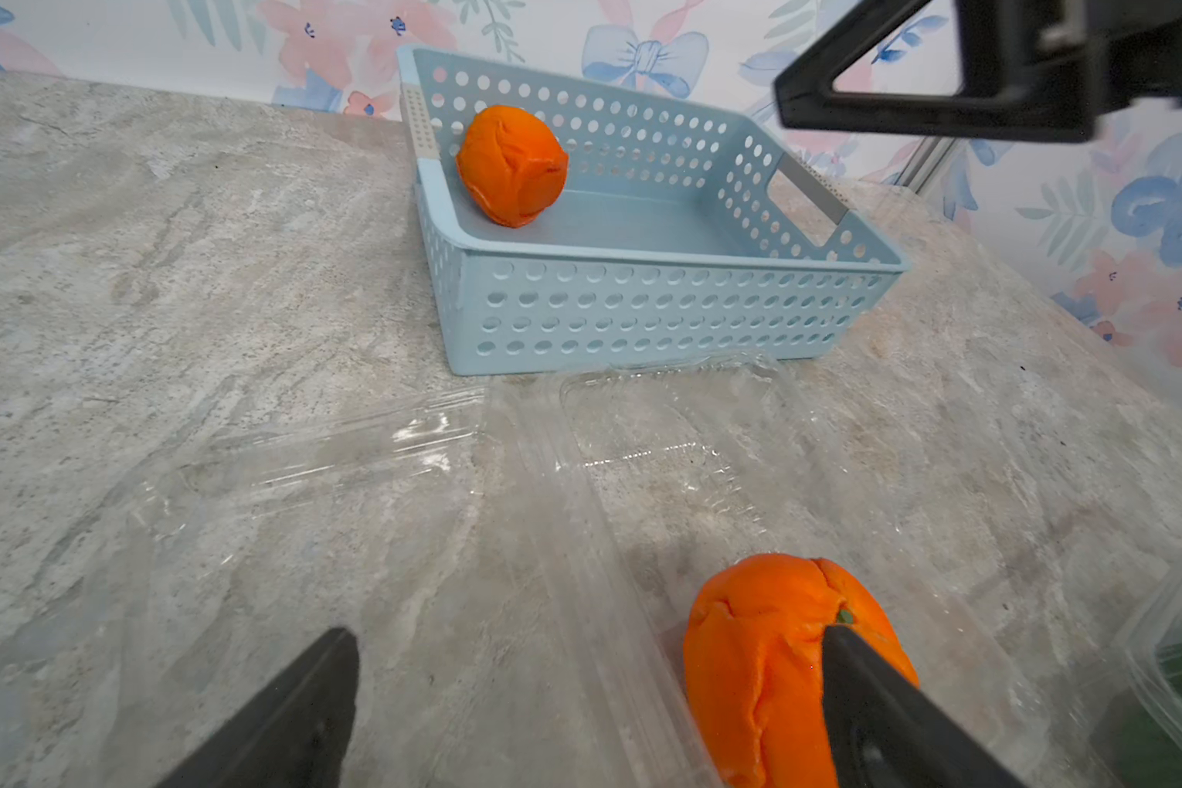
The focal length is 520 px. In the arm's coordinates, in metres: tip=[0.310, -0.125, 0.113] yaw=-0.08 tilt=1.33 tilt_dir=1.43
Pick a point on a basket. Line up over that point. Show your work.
Basket: pixel (663, 313)
Going straight down, the gripper lands at: (502, 787)
Error right in the picture ~ 0.054 m
Error up in the picture ~ 0.185 m
Picture right, in the arm's axes = (cos(yaw), sin(yaw)) = (cos(-0.08), sin(-0.08)) = (0.997, -0.080)
Picture up, in the arm's axes = (-sin(yaw), cos(yaw)) = (0.080, 0.997)
Move = error right * picture right + error up * picture up = 0.054 * (0.997, -0.080) + 0.185 * (0.080, 0.997) = (0.069, 0.180) m
New position = tip + move = (0.310, -0.125) + (0.069, 0.180) = (0.379, 0.055) m
Distance to move = sqrt(0.069**2 + 0.180**2) = 0.193 m
Already lined up (within 0.02 m)? 0.193 >= 0.02, so no
